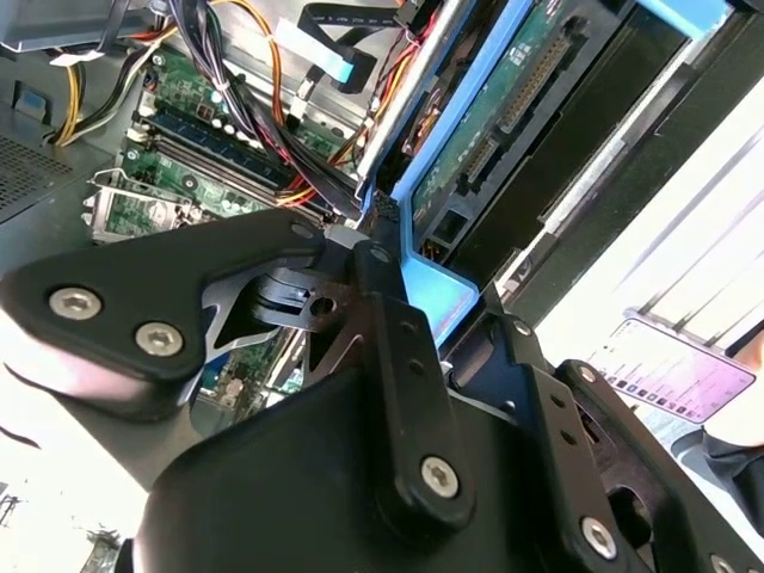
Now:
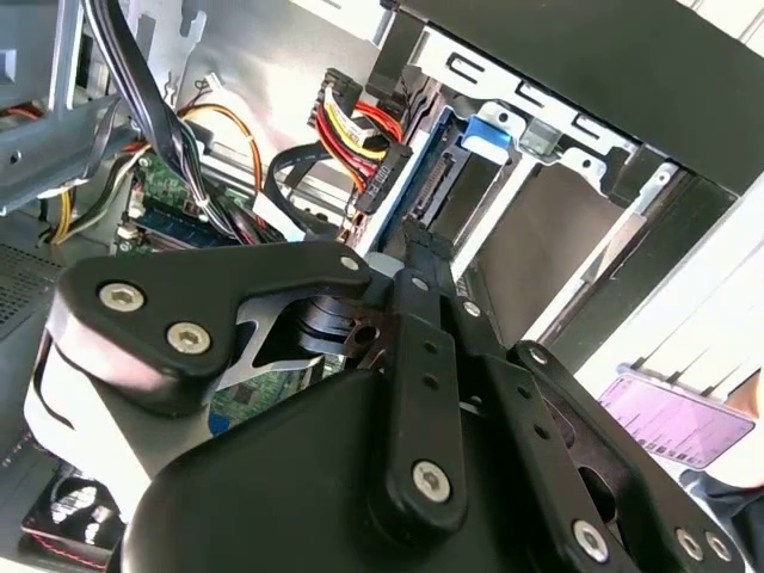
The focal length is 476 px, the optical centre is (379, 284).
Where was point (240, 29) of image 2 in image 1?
out of view
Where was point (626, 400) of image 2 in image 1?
[630, 346]
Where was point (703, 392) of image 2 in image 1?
[707, 342]
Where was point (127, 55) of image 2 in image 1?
out of view
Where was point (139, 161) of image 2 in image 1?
[152, 58]
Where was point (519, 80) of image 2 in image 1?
out of view
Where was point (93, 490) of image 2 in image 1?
hidden
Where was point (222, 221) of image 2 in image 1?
[241, 112]
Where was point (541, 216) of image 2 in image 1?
hidden
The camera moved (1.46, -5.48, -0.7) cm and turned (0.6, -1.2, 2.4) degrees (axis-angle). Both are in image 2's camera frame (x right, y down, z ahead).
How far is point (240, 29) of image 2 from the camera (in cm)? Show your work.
Match in image 1: out of view, so can't triangulate
Depth: about 29.4 cm
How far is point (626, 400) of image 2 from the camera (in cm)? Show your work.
Match in image 1: (630, 346)
Lens distortion: small
Corrected for the turn = (630, 346) rotated by (-0.6, 1.2, -2.4) degrees = (646, 341)
Disparity in y = 341 - 400 = -59 px
Pixels from centre = 341 - 284 = 57 px
Depth = (focal length * move down - pixels from centre * move ahead) / disparity = (476 * (-5.48) - 57 * (-0.7)) / (-59) = (-2608.48 - (-39.9)) / (-59) = -2568.58 / (-59) = 43.5 cm
